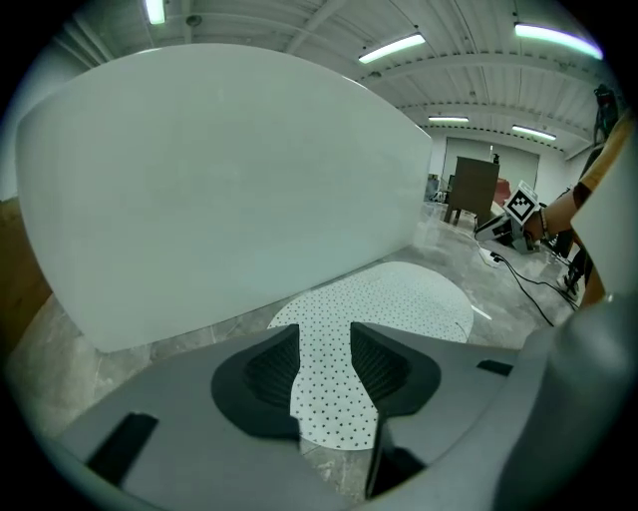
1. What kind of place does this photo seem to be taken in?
A large indoor workshop or warehouse-like room
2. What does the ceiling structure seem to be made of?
White-painted metal
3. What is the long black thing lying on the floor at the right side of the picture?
It is a black cable.
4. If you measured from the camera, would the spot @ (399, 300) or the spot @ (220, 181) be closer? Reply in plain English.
The spot @ (220, 181).
